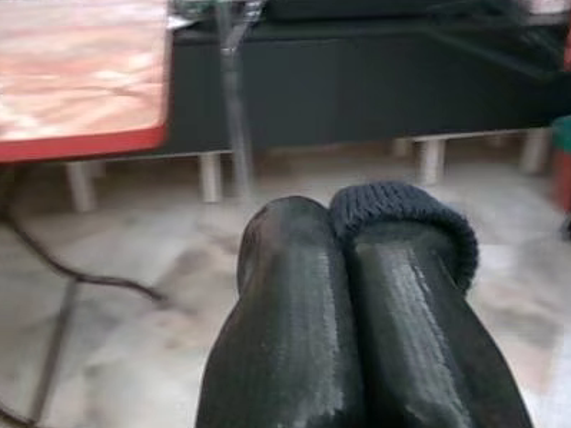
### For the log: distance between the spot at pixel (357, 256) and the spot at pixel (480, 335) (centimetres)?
1.9

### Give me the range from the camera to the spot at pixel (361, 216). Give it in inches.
3.4

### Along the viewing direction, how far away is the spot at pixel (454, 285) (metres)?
0.079

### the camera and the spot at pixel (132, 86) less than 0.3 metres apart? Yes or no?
no

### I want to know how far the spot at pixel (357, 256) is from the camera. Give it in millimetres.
81

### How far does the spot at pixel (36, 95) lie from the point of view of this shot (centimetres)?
57.2

